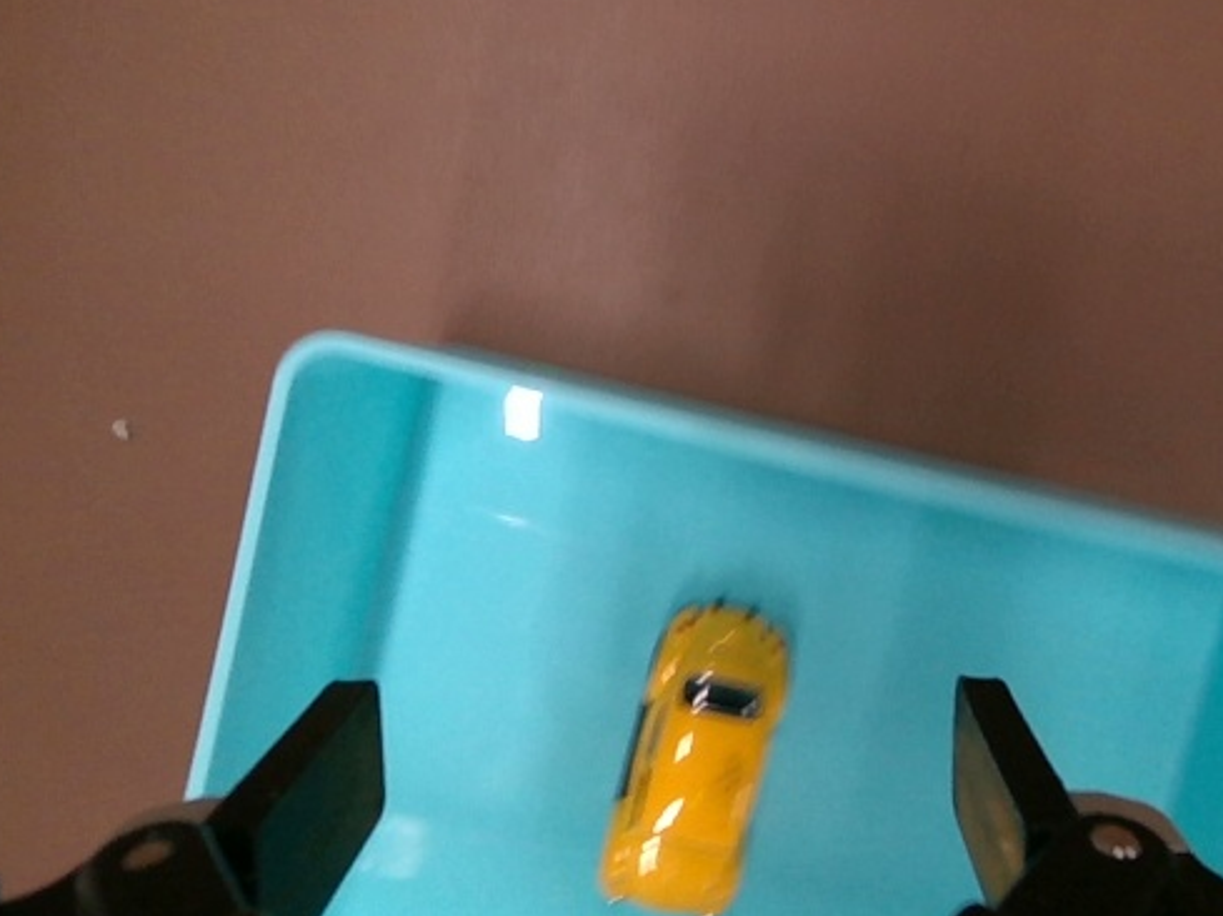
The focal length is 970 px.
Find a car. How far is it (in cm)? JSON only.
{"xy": [701, 784], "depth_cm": 30.5}
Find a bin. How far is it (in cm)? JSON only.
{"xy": [248, 571], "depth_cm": 23.8}
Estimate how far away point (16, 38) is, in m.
0.325
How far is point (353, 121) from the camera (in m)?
0.330
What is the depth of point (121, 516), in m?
0.335
